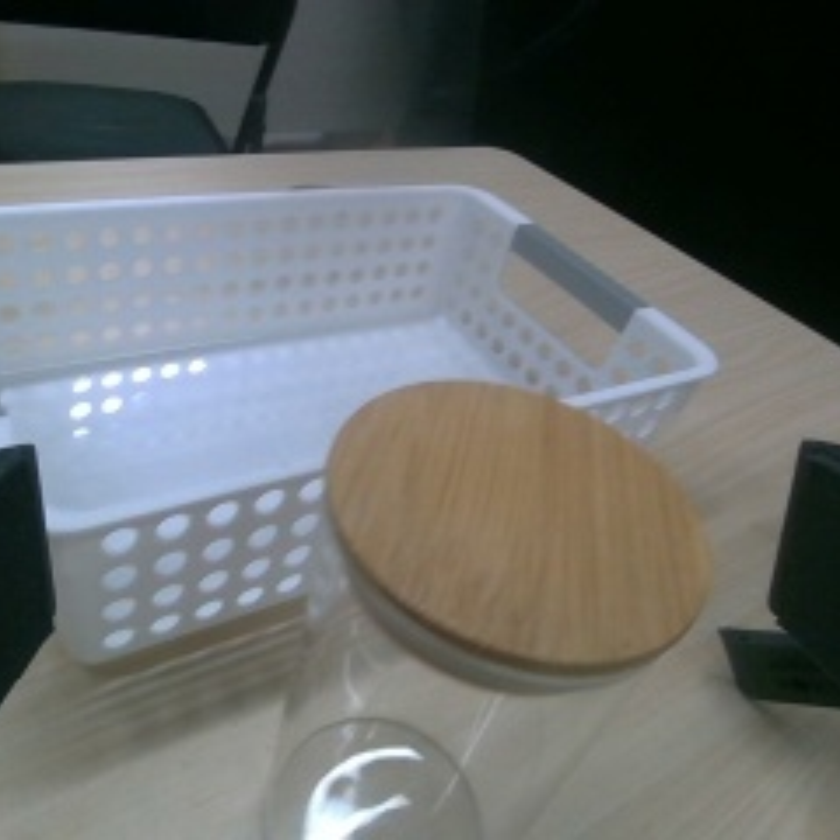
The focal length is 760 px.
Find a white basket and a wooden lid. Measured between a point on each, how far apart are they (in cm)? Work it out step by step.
White basket: pixel (173, 330), depth ≈ 35.5 cm
Wooden lid: pixel (519, 526), depth ≈ 12.7 cm
Gap across the image ≈ 12.2 cm
Depth gap = 35.5 − 12.7 = 22.8 cm
Straight-line distance = √(gap across the image² + depth gap²) = √(12.2² + 22.8²) = 25.9 cm
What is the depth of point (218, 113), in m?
1.701
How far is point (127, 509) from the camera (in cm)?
18.4
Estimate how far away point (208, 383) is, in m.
0.350
